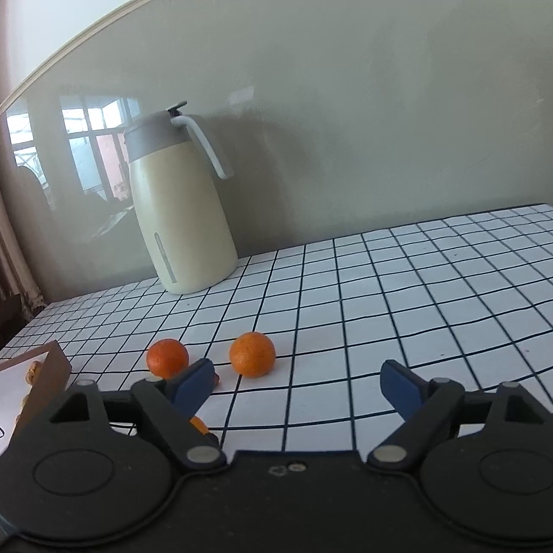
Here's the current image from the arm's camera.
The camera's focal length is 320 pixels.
Question: If the photo were rotated 180 degrees, which side would the cream thermos jug end up on, right or left?
Answer: right

Question: With focus locked on the round orange at (252, 352), does the cream thermos jug sit in front of the focus or behind the focus?
Answer: behind the focus

Question: To get the round orange at (252, 352) sharp after focusing on the cream thermos jug, would the focus have to move closer in?
Answer: yes

Question: Imagine arms parked at each side of the frame. Which arm, left or right, would need to stretch more to reach the cream thermos jug?
Answer: right

